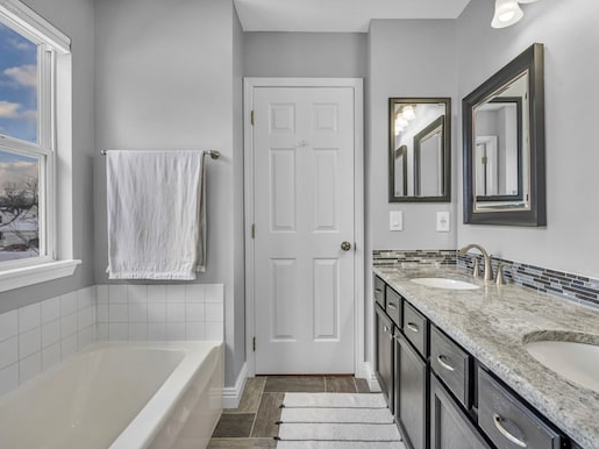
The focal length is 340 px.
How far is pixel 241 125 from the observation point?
2.33 metres

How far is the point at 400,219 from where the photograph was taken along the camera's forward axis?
222cm

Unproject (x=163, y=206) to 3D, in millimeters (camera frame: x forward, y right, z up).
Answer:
(2007, -789, 104)

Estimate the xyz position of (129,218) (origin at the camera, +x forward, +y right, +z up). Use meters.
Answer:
(2.00, -0.98, 0.04)

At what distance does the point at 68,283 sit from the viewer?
1.87 metres

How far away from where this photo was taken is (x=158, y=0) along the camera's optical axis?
2.08m

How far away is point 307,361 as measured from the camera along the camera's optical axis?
2471mm

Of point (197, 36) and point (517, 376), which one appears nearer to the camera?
point (517, 376)

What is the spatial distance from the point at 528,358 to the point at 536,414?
129 millimetres

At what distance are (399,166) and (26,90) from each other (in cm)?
208

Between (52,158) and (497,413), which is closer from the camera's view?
(497,413)

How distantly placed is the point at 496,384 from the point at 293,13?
7.58 feet

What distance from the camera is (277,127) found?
8.03ft

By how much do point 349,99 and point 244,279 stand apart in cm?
150

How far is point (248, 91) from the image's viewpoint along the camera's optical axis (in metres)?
2.43

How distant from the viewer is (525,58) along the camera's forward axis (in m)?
1.47

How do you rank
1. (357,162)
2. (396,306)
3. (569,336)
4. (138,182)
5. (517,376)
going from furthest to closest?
(357,162) → (138,182) → (396,306) → (569,336) → (517,376)

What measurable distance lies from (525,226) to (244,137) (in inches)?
70.2

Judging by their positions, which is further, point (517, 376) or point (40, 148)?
point (40, 148)

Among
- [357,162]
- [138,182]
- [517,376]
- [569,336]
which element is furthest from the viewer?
[357,162]

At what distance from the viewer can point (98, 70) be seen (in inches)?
82.5

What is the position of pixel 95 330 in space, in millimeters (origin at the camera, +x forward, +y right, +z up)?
(2091, -1225, -644)

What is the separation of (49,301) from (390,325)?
68.0 inches
